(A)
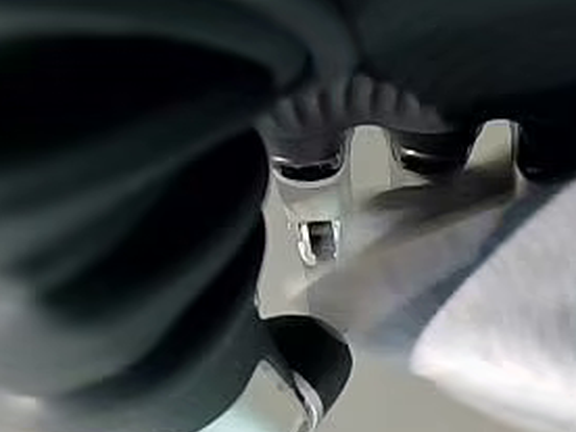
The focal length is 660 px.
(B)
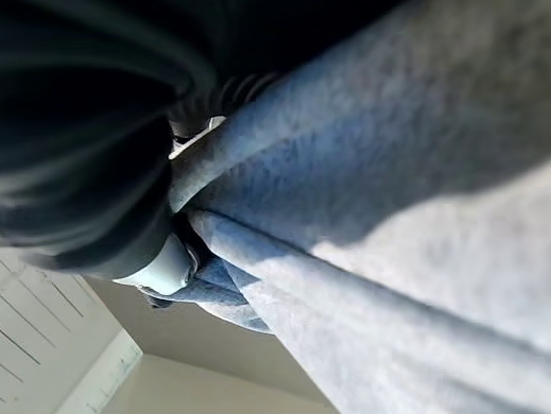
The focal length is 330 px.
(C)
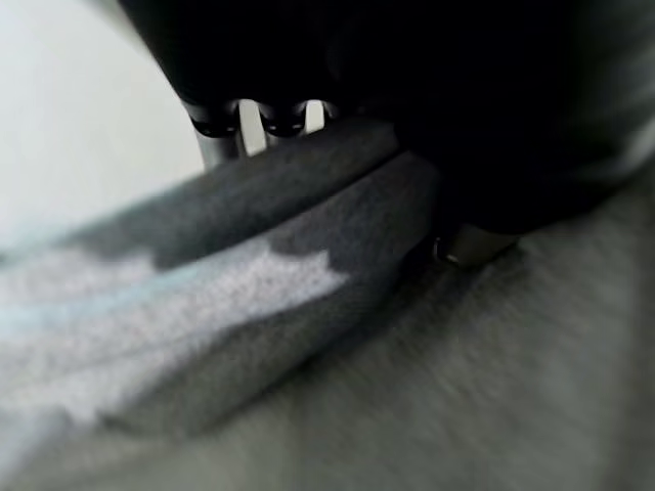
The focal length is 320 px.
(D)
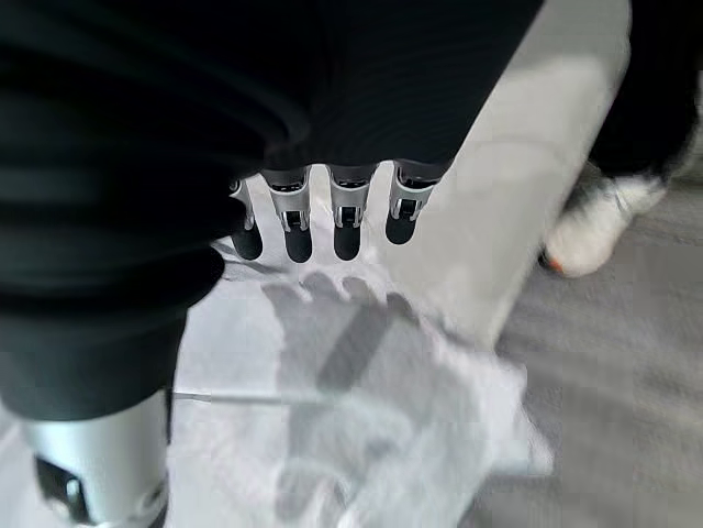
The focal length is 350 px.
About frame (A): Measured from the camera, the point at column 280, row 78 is 64 mm away.
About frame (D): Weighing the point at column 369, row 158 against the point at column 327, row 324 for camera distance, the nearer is the point at column 369, row 158.
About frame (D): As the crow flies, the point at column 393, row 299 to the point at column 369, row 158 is 150 mm.
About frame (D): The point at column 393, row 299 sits 230 mm from the camera.
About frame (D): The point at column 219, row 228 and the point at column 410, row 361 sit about 181 mm from each other.
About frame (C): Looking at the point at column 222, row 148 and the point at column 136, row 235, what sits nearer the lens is the point at column 136, row 235.
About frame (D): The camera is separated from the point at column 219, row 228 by 65 mm.
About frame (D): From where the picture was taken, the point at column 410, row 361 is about 219 mm away.
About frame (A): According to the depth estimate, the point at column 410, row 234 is 134 mm from the camera.
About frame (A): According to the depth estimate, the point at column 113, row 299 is 63 mm from the camera.
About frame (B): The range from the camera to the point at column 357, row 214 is 76 mm.
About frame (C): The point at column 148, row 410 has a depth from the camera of 89 mm.
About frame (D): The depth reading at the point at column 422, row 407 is 214 mm.
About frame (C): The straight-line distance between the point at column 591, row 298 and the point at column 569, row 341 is 9 mm.
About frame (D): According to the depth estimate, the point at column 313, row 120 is 72 mm from the camera.
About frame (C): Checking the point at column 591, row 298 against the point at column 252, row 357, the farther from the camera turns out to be the point at column 252, row 357.
